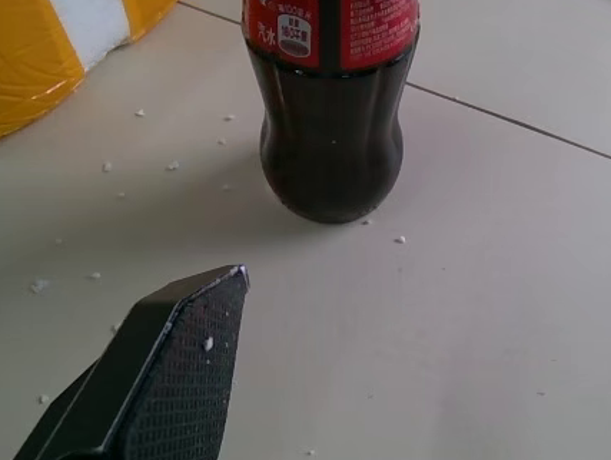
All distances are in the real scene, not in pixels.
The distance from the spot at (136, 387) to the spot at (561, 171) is 0.22 m.
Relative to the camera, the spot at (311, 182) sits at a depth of 0.21 m.
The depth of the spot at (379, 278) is 0.21 m.
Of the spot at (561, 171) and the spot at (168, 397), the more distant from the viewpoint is the spot at (561, 171).
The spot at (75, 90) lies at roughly 0.27 m from the camera.
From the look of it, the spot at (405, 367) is 0.19 m from the camera.
